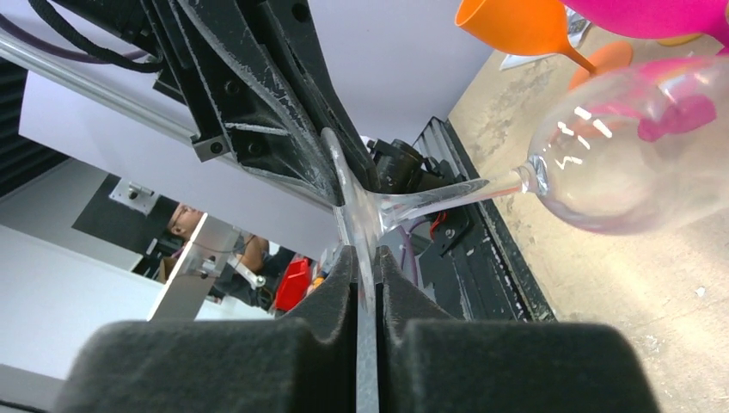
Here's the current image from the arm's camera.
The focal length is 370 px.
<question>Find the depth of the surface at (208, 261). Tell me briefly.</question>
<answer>Close to 127.8 centimeters.</answer>
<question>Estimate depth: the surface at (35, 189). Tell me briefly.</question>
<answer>Roughly 339.0 centimeters.</answer>
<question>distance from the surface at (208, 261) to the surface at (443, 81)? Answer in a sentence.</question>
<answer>The distance is about 97.5 centimeters.</answer>
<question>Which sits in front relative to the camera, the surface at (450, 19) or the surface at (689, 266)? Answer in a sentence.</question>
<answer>The surface at (689, 266) is nearer the lens.</answer>
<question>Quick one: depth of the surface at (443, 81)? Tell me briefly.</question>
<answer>Approximately 77.3 centimeters.</answer>
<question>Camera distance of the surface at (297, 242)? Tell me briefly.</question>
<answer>Around 114.8 centimeters.</answer>
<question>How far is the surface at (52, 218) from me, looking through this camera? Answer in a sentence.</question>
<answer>The camera is 330.1 centimeters from the surface at (52, 218).</answer>
